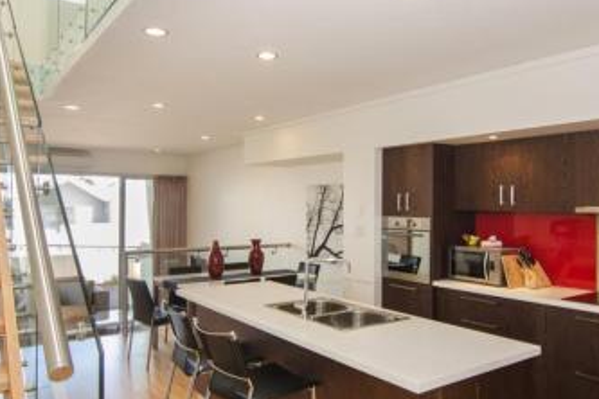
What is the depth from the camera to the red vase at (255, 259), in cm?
432.4
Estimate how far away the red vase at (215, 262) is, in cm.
421.9
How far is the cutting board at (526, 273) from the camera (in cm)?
392.6
